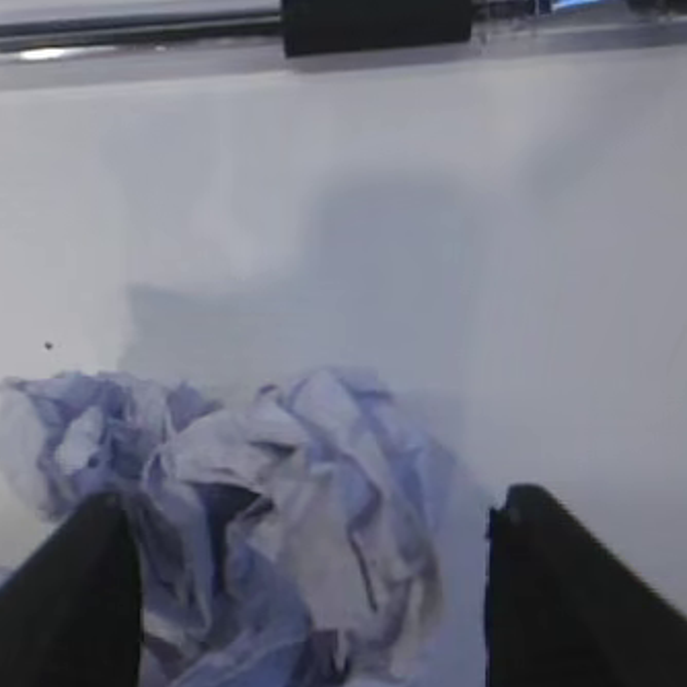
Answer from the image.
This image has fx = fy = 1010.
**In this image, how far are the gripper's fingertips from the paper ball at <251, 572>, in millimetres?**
Around 21 mm, I'd say.

